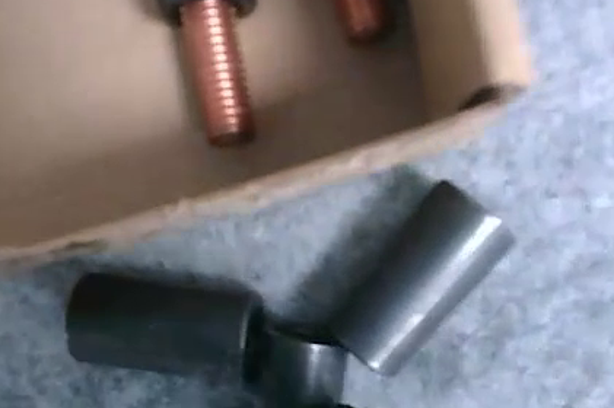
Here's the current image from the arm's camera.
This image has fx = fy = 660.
Edge to edge, the dark grey metal cylindrical sleeve at (451,242) spans 1.5 centimetres.
The cardboard box appears at a camera distance of 13.0 centimetres.
The z-distance from the camera to the dark grey metal cylindrical sleeve at (451,242) is 11.1 centimetres.
Measured end to end, the dark grey metal cylindrical sleeve at (451,242) is approximately 3.3 centimetres.
